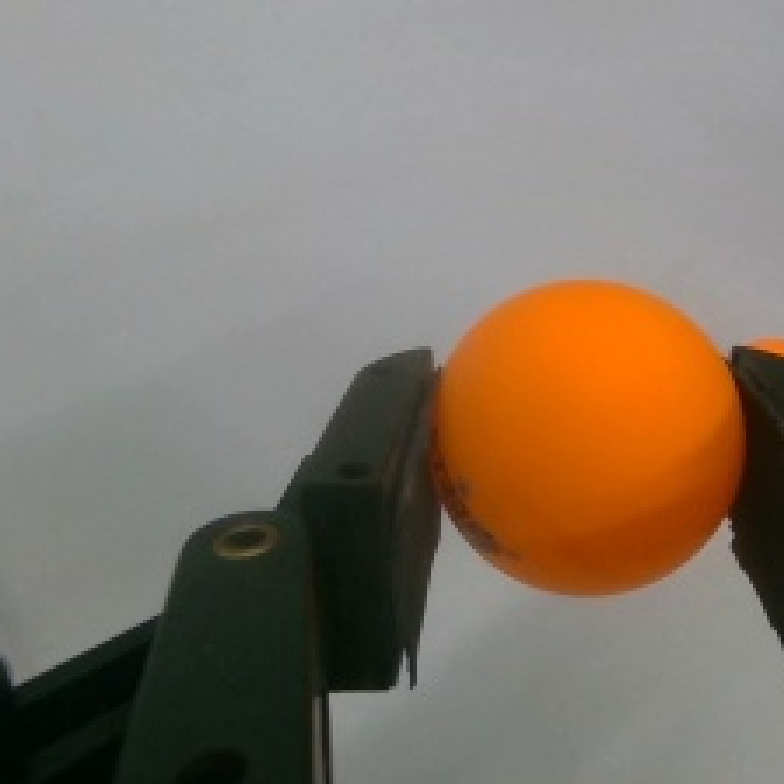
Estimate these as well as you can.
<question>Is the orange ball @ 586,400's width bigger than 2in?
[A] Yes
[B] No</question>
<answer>B</answer>
